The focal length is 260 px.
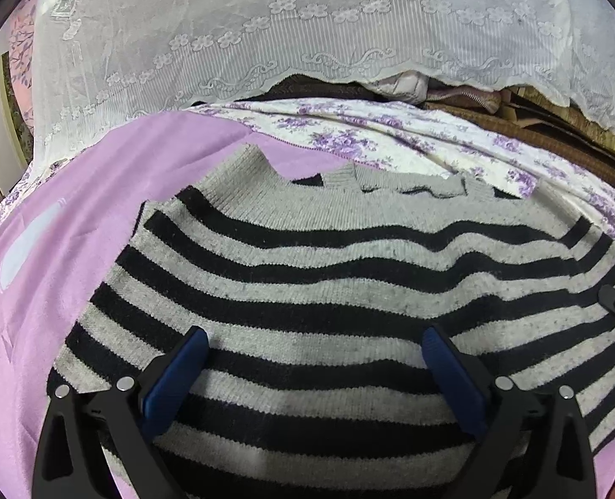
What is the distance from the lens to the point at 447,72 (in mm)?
333

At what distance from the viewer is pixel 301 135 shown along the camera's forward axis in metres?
0.301

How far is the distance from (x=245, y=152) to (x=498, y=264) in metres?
0.184

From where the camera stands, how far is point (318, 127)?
1.020ft

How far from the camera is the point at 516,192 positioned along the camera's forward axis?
0.670ft

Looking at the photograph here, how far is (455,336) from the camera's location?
0.100 m

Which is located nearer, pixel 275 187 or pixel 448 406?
pixel 448 406

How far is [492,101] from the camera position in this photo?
351 millimetres

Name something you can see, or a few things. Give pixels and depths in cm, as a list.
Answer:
- purple blanket [107,182]: 25.0 cm
- floral purple-and-cream sheet [403,136]: 26.4 cm

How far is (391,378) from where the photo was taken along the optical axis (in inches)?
3.48

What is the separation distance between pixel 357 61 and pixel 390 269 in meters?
0.443

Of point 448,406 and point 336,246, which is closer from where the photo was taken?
point 448,406

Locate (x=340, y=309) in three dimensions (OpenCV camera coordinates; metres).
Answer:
(0.015, 0.028, 0.117)

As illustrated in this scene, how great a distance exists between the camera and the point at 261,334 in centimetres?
11.5

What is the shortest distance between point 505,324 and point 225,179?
0.623ft

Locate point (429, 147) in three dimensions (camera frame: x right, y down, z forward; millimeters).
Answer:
(134, -114, 249)

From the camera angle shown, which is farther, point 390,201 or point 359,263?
point 390,201

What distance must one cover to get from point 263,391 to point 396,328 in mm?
63
